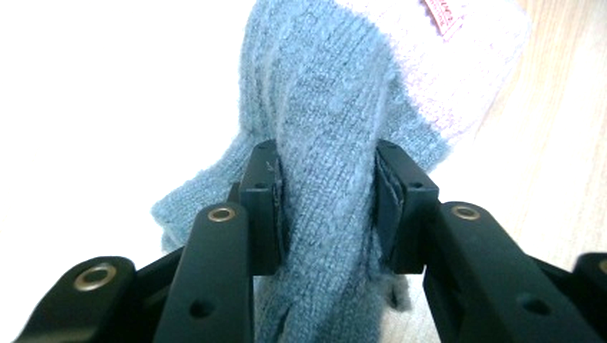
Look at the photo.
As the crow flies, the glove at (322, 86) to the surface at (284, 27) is 2 cm.
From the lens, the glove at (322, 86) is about 8 cm away.
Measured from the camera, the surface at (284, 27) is 9 cm away.
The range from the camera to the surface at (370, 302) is 9 cm.
